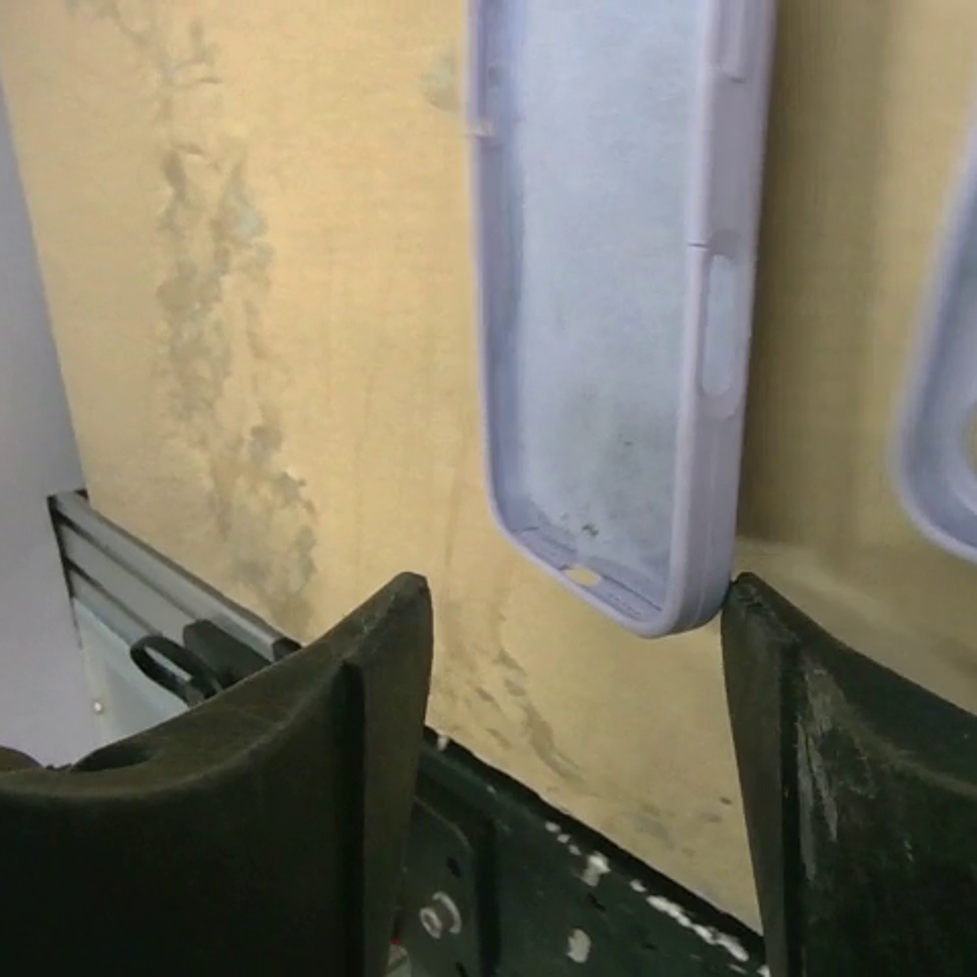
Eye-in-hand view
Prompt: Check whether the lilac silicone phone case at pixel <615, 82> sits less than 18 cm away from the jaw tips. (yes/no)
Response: Yes.

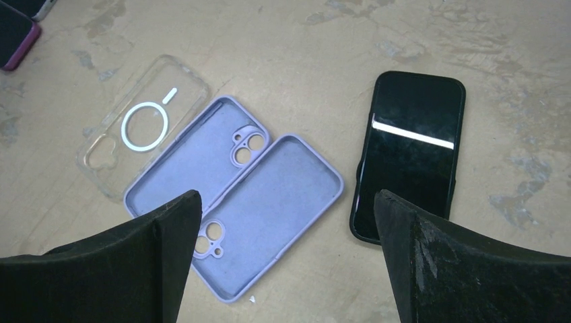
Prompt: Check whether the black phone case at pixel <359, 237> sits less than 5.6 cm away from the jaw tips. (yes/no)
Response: No.

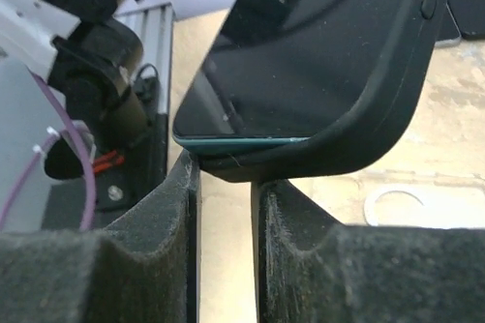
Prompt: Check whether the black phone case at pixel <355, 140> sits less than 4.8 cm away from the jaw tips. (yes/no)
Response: No.

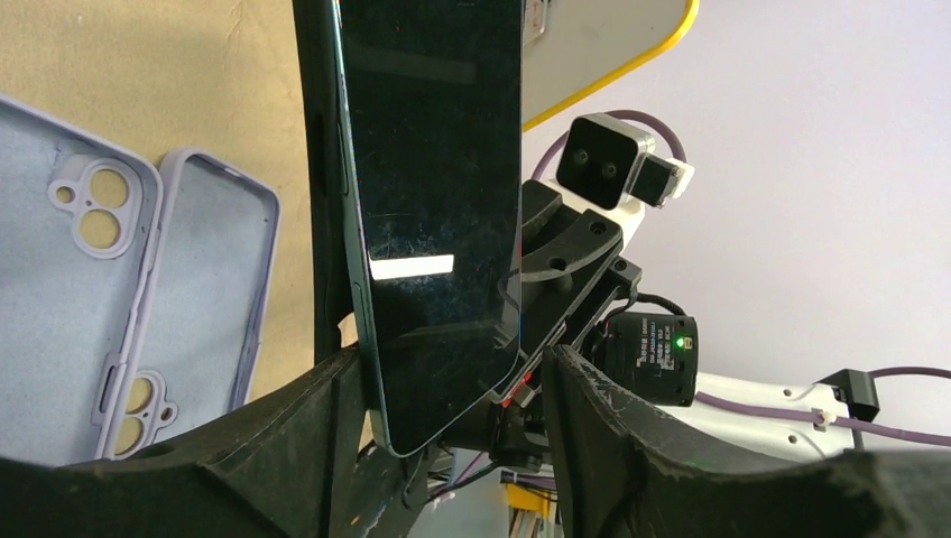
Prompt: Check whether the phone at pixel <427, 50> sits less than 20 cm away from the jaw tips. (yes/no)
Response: Yes.

